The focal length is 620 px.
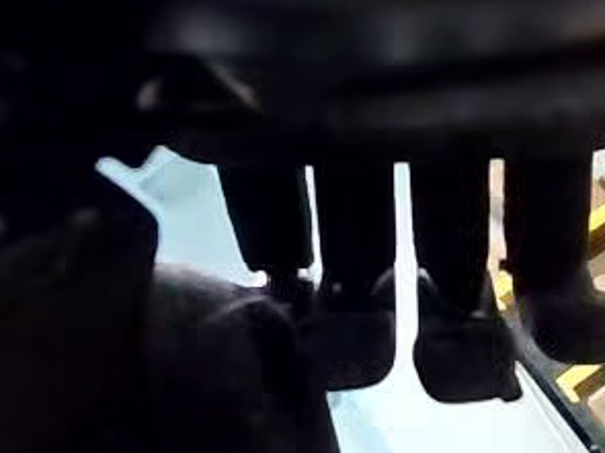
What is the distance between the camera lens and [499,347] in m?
0.116

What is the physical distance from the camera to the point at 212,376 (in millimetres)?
89

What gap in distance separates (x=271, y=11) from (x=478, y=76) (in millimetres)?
20

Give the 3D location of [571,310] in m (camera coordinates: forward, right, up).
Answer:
(0.117, 0.052, -0.016)

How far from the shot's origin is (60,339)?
6.3cm

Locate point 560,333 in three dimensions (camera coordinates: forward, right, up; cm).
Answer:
(11.7, 5.0, -2.1)

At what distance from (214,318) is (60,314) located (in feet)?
0.117

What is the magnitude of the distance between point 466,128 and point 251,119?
0.92 inches

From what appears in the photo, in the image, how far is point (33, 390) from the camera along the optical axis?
6.4cm

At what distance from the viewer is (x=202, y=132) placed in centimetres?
7.3

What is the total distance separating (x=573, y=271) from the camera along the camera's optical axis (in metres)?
0.119

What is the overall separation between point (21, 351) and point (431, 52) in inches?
1.88

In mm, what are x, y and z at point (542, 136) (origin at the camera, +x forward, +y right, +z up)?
(72, 28, 10)

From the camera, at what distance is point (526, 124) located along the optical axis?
2.64 inches

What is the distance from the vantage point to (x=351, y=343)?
112 millimetres

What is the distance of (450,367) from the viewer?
116 millimetres

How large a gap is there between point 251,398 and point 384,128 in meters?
0.045

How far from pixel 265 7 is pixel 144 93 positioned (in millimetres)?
18
